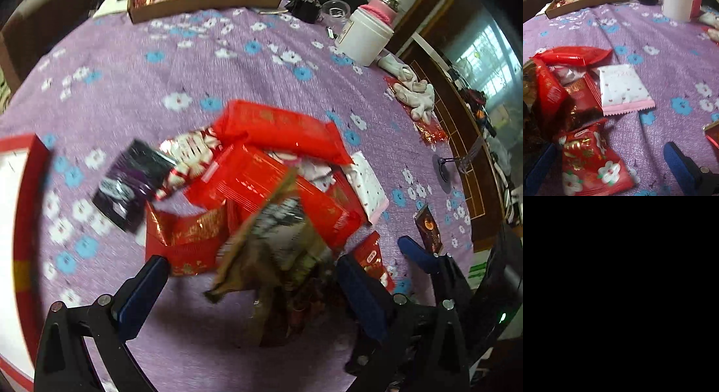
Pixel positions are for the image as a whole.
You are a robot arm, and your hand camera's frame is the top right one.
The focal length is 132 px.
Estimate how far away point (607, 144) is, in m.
0.119
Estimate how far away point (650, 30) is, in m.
0.224
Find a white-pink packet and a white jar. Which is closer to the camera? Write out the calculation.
White-pink packet: at (621, 88), depth: about 13.4 cm
White jar: at (677, 4), depth: about 21.8 cm
Comparison: 13.4 < 21.8
Closer to the camera: white-pink packet
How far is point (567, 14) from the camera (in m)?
0.347
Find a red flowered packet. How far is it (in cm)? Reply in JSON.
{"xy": [593, 162], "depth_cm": 9.9}
